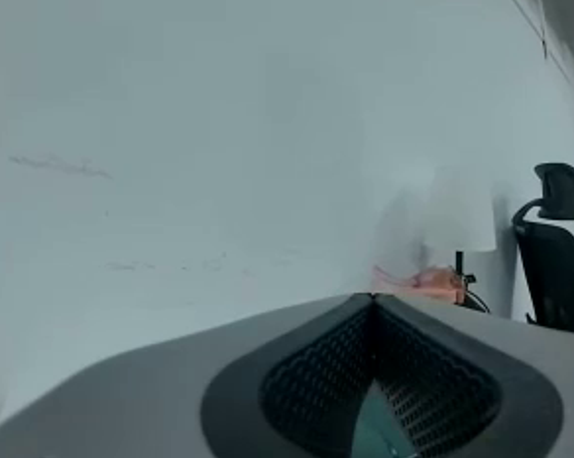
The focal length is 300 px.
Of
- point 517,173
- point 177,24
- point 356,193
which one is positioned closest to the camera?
point 177,24

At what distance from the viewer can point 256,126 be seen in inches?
18.02

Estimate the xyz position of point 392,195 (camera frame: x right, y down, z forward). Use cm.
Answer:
(22.2, -6.6, 60.7)

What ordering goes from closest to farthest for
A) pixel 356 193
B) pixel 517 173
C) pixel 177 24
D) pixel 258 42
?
pixel 177 24
pixel 258 42
pixel 356 193
pixel 517 173

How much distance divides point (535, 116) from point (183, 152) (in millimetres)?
1598

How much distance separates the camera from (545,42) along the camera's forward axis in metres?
1.200

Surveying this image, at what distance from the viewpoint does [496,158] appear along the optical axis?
2.792 feet

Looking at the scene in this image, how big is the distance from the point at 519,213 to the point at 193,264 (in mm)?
940

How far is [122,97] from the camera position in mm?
371

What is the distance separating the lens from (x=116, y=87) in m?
0.365

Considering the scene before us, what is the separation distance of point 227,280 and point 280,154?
0.687ft

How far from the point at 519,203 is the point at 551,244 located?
454mm

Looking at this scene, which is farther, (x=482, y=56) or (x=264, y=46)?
(x=482, y=56)

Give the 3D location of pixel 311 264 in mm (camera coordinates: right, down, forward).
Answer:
(41, 62, 529)

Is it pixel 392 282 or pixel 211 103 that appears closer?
pixel 211 103

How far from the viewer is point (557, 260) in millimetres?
627

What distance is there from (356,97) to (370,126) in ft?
0.224

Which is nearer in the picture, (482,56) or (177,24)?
(177,24)

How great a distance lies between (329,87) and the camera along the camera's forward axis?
50.9cm

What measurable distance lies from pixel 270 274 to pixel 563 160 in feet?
6.790

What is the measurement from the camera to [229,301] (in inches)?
18.52

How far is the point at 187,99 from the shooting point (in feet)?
1.335

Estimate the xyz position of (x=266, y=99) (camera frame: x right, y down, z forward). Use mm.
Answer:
(-41, -205, 458)
